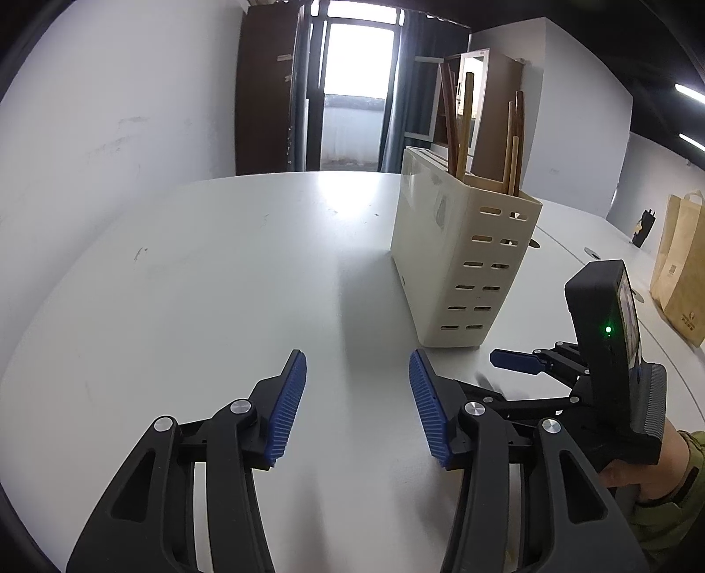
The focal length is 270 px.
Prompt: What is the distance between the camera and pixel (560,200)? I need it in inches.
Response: Its depth is about 72.9 inches.

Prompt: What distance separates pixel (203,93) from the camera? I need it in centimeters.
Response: Estimated at 95.2 centimeters.

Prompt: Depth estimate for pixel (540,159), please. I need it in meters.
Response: It's roughly 1.618 meters from the lens.

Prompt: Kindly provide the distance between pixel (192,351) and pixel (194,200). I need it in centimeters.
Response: My estimate is 48.9 centimeters.

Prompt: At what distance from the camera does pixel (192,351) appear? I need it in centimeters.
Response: 22.3 centimeters, roughly.

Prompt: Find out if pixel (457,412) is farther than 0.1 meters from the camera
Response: No.

